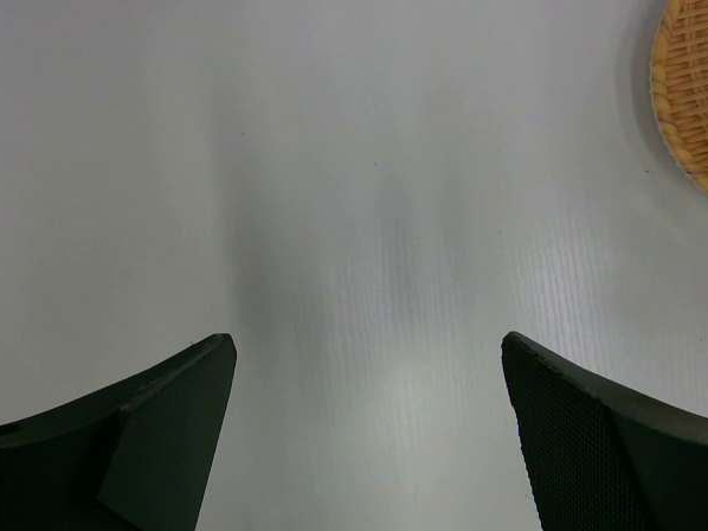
### In which direction and by how much should the end effector translate sideways to align with the woven plate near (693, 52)? Give it in cm.
right 19.4 cm

### Range to the woven plate? Give it in cm.
approximately 27.2 cm

